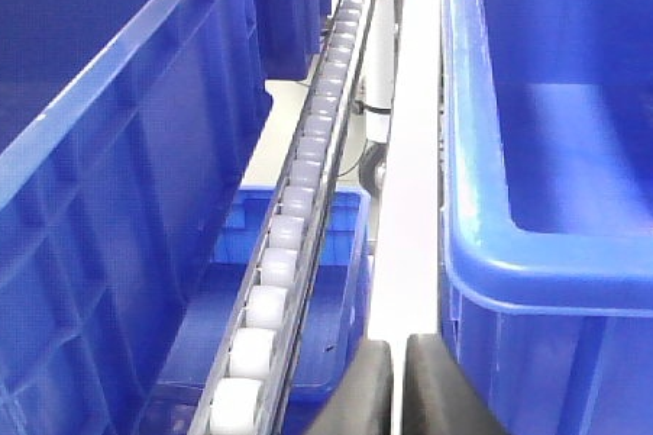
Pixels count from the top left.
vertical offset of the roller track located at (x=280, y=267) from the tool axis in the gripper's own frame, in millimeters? You'd move 107mm down.
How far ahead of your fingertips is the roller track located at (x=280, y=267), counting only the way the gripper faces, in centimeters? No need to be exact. The roller track located at (x=280, y=267) is 26cm ahead.
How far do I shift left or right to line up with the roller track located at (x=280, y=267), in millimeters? That's 64mm to the left.
